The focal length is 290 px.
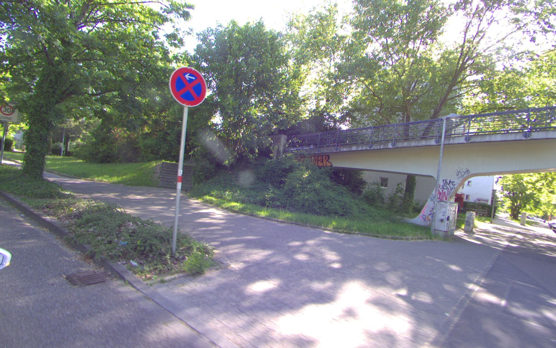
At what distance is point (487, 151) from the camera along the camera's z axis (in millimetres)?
13970

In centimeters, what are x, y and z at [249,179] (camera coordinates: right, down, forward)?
(-174, -10, 1654)

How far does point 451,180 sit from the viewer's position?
14828mm

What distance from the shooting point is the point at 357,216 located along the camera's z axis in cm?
1233

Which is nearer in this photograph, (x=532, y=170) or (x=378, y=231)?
(x=378, y=231)

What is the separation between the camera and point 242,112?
15.1 meters

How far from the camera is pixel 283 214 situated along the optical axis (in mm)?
10755

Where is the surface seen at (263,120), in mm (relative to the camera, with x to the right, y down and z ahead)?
(-928, -3497, 16868)

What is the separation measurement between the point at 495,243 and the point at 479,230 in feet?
20.5

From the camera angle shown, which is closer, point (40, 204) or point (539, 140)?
point (40, 204)

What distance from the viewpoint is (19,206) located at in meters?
7.36

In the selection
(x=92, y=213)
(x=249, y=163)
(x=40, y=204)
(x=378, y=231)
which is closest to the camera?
(x=92, y=213)

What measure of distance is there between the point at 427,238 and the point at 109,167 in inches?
852

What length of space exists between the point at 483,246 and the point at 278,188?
31.9 feet

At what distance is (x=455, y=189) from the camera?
48.3 feet

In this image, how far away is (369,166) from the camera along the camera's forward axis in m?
17.4

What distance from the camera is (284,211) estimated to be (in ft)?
39.2

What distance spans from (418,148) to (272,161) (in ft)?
26.6

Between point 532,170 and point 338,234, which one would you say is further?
point 532,170

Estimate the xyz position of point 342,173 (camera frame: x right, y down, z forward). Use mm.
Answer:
(5333, -668, 24056)

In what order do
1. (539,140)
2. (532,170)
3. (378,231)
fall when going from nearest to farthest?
1. (378,231)
2. (539,140)
3. (532,170)

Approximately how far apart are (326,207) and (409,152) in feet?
23.0

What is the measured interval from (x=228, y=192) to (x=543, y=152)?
14678 millimetres
